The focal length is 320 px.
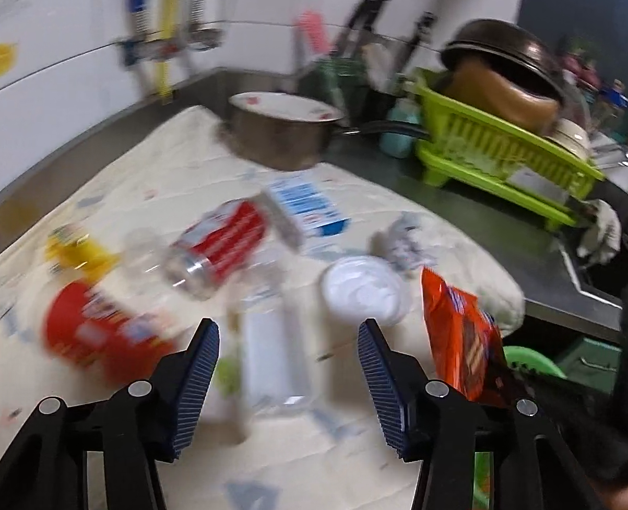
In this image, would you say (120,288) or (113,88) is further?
(113,88)

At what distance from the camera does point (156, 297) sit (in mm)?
307

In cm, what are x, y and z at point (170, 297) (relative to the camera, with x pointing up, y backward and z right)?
(-4.5, -31.0, -14.8)

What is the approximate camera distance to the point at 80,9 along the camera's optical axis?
0.22 m

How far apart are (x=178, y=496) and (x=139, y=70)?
1.761 ft

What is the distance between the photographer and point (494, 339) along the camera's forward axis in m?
0.19

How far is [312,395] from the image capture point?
10.48 inches

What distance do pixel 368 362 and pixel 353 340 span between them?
0.698 feet

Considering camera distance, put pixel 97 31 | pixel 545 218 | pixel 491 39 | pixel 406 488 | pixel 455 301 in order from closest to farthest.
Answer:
pixel 455 301, pixel 406 488, pixel 97 31, pixel 491 39, pixel 545 218

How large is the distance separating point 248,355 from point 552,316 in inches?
18.44

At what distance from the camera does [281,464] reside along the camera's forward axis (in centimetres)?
21.8

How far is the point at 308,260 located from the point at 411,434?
12.46 inches

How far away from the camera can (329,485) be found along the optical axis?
0.21 meters

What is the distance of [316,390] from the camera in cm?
27.0

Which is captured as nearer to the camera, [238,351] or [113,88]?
[238,351]

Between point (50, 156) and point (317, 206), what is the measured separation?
0.34 m

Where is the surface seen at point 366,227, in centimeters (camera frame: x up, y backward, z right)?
(3.7, -44.1, 7.2)

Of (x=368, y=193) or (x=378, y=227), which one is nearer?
(x=378, y=227)

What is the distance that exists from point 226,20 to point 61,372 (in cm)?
65.9

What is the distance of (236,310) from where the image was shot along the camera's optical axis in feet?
1.03

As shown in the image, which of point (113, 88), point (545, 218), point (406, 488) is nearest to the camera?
point (406, 488)

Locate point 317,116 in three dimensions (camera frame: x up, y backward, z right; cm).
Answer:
(25.5, -55.7, 0.9)

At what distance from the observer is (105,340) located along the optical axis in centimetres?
19.8
